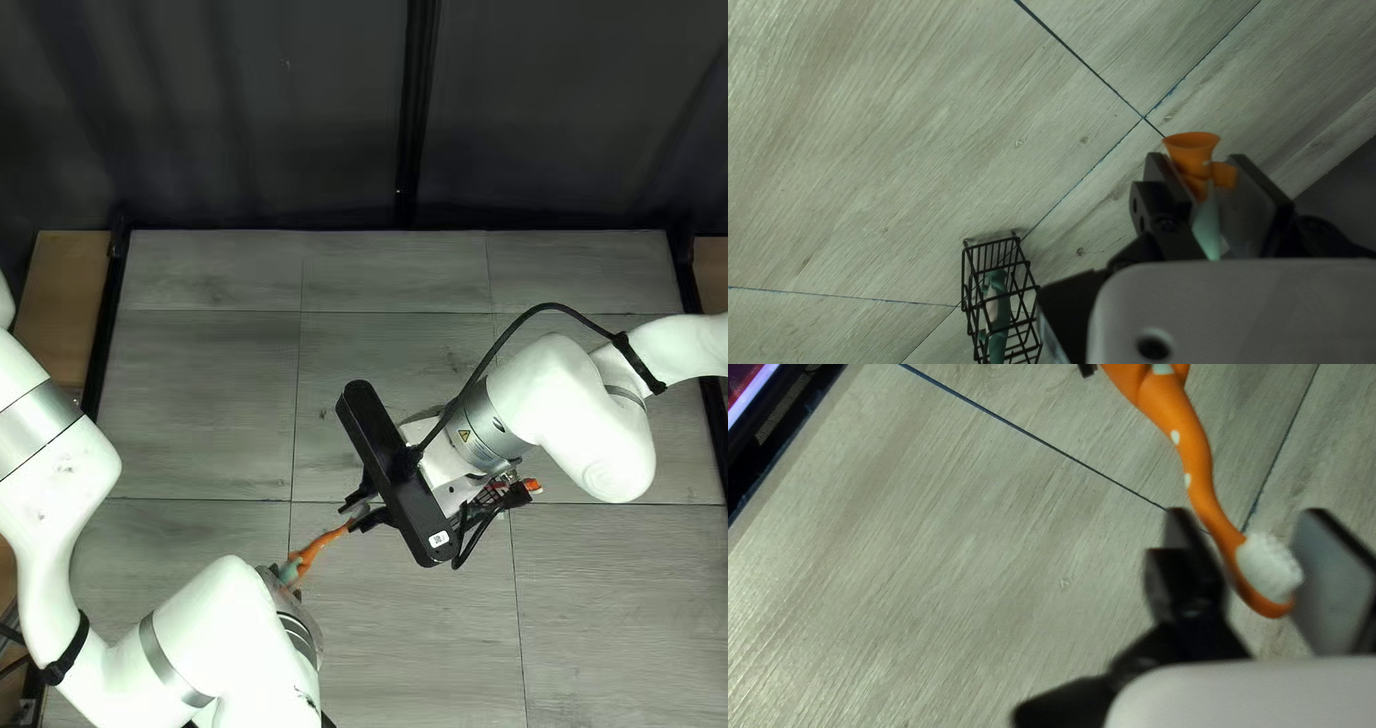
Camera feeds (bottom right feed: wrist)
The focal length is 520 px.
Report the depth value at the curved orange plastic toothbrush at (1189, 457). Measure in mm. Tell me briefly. Depth: 167 mm.
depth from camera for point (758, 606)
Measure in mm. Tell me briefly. 326 mm from the camera.
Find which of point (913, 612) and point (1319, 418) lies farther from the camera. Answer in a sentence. It's point (1319, 418).
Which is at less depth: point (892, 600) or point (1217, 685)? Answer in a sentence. That's point (1217, 685).
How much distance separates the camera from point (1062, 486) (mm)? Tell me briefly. Maybe 367 mm.
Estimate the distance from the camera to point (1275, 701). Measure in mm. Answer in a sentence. Its depth is about 78 mm.
